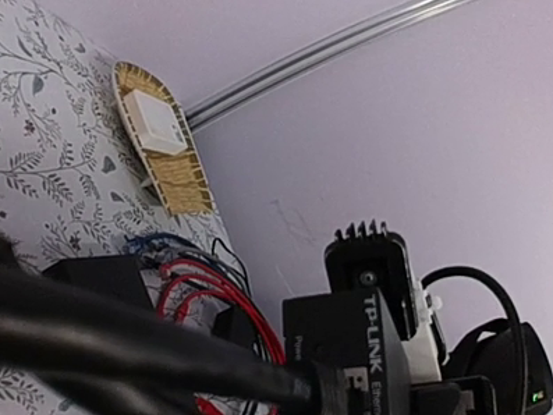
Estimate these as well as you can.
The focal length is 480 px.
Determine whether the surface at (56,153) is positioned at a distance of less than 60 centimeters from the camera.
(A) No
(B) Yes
B
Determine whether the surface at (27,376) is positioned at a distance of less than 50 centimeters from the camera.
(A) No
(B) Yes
B
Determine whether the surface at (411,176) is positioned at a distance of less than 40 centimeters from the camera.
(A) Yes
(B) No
B
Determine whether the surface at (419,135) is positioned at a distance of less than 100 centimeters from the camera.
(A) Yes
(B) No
A
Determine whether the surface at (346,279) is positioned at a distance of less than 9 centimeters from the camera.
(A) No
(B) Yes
A
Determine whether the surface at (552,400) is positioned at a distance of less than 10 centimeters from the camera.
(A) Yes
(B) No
B
